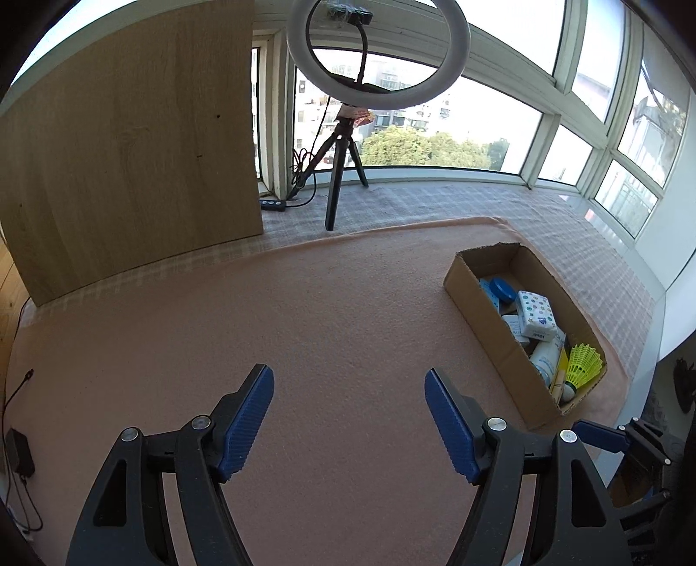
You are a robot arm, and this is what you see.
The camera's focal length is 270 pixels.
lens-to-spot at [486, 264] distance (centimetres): 38.7
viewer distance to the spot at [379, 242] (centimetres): 43.6
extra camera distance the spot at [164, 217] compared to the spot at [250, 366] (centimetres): 5.6
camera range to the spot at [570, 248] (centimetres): 55.4
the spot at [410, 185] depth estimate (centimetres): 61.1
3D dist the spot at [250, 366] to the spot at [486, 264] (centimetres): 36.9
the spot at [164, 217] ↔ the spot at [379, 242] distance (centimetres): 35.6
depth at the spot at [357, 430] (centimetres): 24.3
